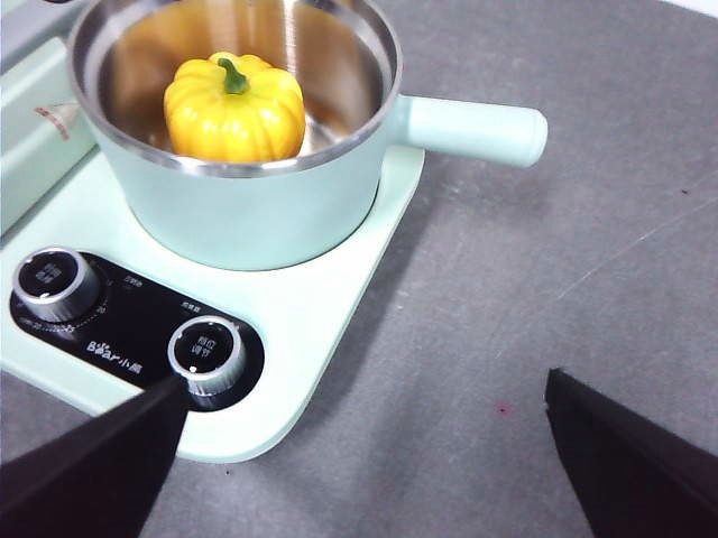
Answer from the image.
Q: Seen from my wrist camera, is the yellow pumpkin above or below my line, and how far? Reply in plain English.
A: Target offset 53 mm up.
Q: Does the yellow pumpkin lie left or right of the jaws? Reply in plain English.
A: From what I can see, left.
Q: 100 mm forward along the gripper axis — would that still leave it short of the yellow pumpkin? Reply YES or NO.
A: YES
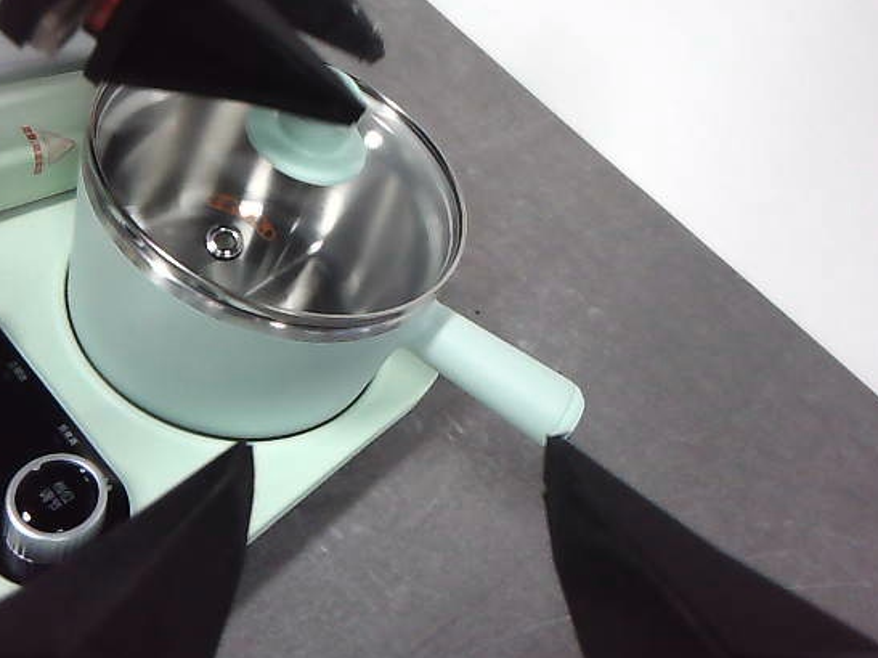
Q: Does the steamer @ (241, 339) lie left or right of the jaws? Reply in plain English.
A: From what I can see, left.
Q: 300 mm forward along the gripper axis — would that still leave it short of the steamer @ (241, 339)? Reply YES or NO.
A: NO
